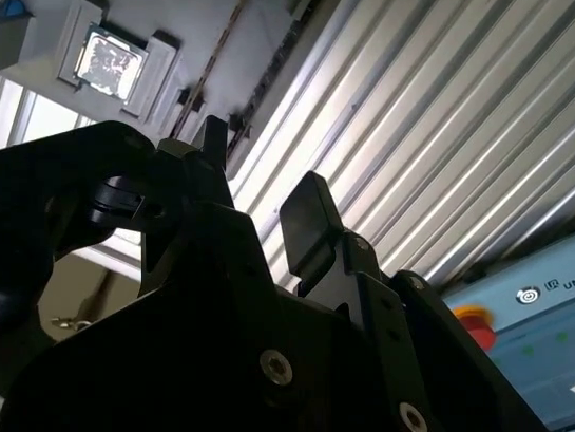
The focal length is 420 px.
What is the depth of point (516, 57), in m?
0.264
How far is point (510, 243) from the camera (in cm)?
33.2
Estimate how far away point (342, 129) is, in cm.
29.0
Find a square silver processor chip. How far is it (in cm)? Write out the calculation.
Pixel: (110, 64)
Endpoints: (82, 50), (137, 78)
Apparent size = sqrt((137 - 82)^2 + (78 - 50)^2) = 62 px
Actual size ≈ 3.6 cm
Distance from the camera = focal length * actual size / apparent size = 420 * 3.6 / 62 = 24.4 cm
